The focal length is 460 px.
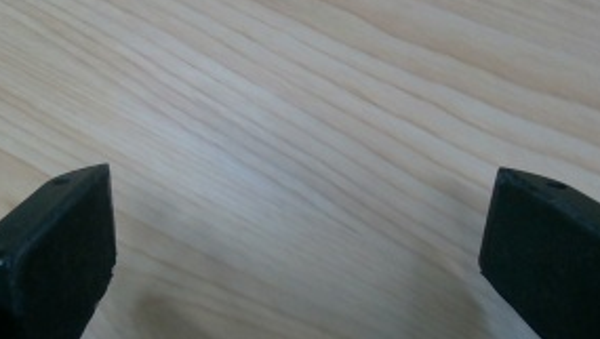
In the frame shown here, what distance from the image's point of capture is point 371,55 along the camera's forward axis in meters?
0.15

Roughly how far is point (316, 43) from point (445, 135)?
50 millimetres

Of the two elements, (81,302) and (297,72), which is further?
(297,72)

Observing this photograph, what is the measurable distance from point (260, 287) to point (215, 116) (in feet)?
0.17

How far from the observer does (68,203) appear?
73 millimetres

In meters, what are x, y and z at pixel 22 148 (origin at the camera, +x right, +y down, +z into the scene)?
(-0.082, -0.006, 0.128)

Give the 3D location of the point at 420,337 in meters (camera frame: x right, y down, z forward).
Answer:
(0.027, 0.038, 0.107)

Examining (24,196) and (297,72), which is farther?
(297,72)

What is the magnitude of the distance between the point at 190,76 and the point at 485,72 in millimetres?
91

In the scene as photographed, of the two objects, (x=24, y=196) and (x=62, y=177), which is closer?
(x=62, y=177)

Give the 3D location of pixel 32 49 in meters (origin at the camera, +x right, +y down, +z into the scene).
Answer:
(-0.091, -0.041, 0.147)

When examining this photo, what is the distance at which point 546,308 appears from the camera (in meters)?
0.08

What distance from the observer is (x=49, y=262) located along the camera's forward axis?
66 millimetres

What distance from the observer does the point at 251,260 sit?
0.11 meters

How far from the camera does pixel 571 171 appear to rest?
5.12 inches

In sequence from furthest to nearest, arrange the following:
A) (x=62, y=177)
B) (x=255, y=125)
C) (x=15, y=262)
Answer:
(x=255, y=125) > (x=62, y=177) > (x=15, y=262)

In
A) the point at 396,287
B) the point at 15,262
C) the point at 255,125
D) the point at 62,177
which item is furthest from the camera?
the point at 255,125

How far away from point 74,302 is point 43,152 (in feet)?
0.23

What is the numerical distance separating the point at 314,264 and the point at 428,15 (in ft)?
0.31

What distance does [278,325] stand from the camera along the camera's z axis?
0.11 m

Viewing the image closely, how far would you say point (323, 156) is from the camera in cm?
13.0

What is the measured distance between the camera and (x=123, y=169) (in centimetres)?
12.6
